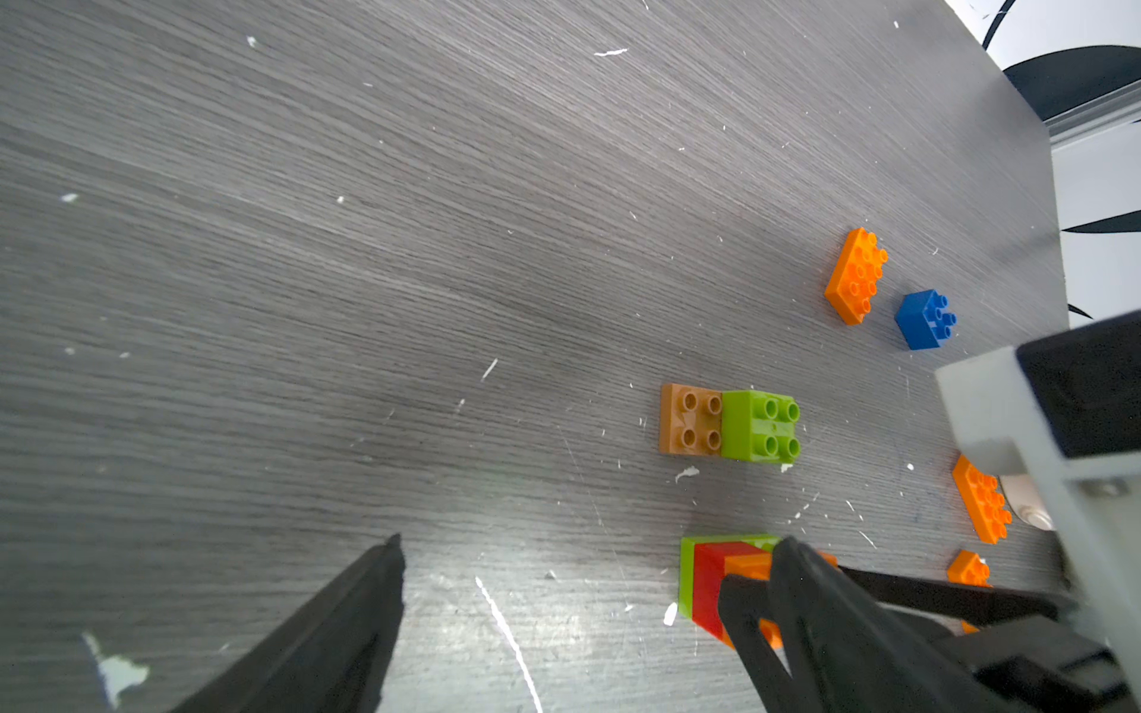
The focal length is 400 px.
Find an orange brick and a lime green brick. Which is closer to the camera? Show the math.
Orange brick: pixel (850, 293), depth ≈ 27.0 cm
Lime green brick: pixel (758, 417), depth ≈ 19.3 cm
Depths: 19.3 < 27.0
Closer: lime green brick
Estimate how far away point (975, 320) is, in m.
0.39
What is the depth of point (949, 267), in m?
0.37
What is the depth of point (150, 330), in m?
0.12
